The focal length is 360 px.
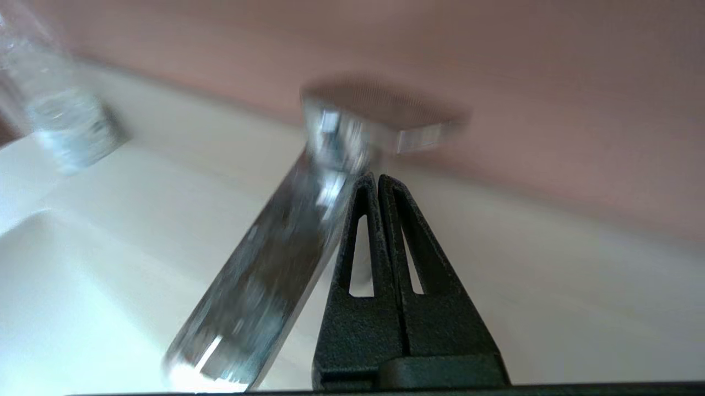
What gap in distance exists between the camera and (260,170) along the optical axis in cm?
34.1

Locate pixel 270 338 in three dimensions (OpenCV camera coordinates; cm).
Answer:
(-3.2, 5.3, 13.4)

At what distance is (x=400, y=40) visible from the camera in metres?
0.22

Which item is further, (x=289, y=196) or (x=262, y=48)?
(x=262, y=48)

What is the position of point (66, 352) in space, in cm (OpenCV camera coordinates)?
(-26.8, 14.3, 32.8)

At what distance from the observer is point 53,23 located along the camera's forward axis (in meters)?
0.37

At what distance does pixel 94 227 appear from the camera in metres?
0.32

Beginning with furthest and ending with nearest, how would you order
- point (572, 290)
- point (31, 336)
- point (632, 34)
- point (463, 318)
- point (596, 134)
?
point (31, 336) > point (572, 290) > point (596, 134) > point (632, 34) > point (463, 318)

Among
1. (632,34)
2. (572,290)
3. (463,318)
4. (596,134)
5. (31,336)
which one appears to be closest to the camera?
(463,318)

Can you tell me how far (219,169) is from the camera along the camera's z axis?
1.208ft

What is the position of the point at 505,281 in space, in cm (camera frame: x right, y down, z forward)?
(11.8, 6.4, 27.5)

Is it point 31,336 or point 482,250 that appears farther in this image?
point 31,336

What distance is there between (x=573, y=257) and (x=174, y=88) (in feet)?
1.22

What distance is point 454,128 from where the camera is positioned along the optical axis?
0.794 ft

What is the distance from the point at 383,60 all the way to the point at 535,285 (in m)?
0.20

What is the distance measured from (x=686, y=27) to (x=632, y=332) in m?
0.20

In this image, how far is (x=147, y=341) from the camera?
339 millimetres

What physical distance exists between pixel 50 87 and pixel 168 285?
26.4 cm

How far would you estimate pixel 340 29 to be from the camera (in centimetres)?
23.6

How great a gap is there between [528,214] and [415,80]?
0.12 meters

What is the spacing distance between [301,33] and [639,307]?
0.30 m

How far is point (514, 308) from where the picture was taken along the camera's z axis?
270 mm

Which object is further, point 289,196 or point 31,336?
point 31,336
